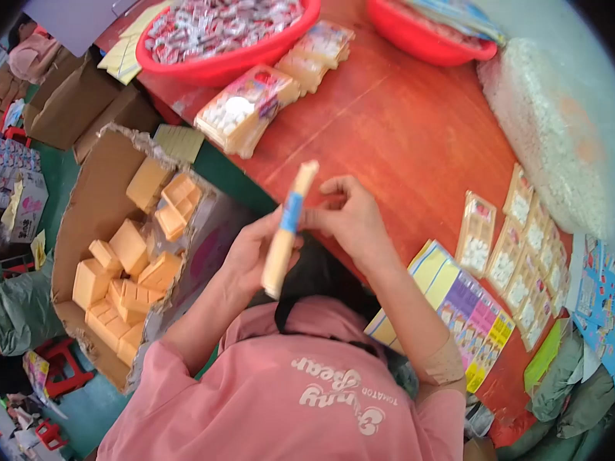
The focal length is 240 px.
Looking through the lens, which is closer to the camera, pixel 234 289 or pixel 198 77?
pixel 234 289

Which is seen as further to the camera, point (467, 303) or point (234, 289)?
point (467, 303)

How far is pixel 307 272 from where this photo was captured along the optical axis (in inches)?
15.83

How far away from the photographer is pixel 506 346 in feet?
1.06

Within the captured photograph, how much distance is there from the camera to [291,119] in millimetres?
347

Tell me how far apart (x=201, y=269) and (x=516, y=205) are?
0.64 m

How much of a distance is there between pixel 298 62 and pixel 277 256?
1.001 feet

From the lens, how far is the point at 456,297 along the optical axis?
1.082ft

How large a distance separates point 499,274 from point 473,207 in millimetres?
141

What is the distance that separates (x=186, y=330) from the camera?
257mm

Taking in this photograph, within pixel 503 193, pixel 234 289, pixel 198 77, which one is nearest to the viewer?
pixel 234 289

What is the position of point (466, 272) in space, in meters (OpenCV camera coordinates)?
(0.273, 0.067, 0.330)

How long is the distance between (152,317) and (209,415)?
0.871ft

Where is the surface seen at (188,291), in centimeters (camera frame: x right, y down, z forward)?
(-21.0, 10.7, 37.0)

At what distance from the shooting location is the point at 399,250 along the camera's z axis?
33.8 cm

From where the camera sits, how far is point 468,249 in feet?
1.08

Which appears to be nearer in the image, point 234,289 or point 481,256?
point 234,289

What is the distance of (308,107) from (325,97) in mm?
35

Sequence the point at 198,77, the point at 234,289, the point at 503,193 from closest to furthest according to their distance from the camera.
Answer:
the point at 234,289
the point at 198,77
the point at 503,193

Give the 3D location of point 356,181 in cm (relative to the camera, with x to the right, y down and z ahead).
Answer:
(5.8, -5.7, 26.9)

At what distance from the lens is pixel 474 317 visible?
32.9 cm

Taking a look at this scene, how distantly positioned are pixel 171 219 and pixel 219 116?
30.1 centimetres

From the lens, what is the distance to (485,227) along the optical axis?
0.34 meters
